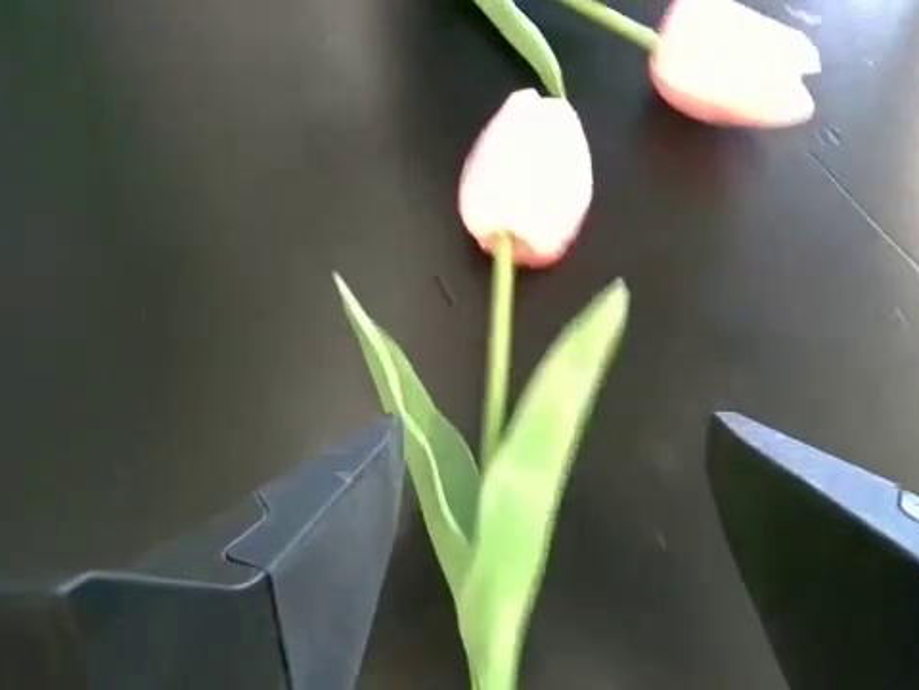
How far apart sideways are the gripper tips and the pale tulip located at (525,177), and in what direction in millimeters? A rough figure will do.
Left by 7 mm.
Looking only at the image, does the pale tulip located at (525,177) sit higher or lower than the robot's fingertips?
Higher.
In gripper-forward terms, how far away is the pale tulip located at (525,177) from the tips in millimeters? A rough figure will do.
71 mm.
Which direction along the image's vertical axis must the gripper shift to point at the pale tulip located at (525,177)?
Up.
